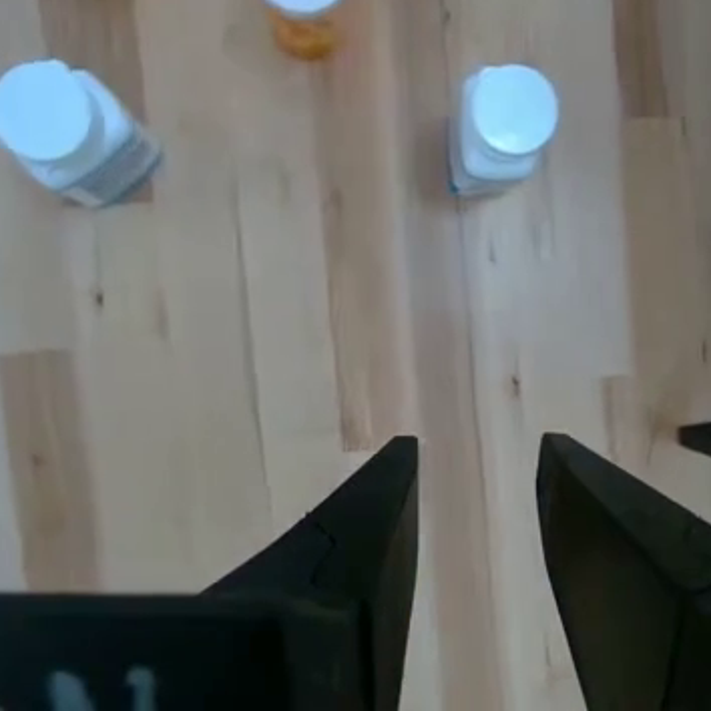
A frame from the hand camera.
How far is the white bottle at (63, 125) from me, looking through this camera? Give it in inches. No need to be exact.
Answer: approximately 10in
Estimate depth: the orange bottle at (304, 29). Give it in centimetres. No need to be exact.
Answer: approximately 31cm
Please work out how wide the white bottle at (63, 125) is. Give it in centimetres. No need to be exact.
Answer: approximately 5cm
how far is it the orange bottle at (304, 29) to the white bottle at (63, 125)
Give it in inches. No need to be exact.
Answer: approximately 5in
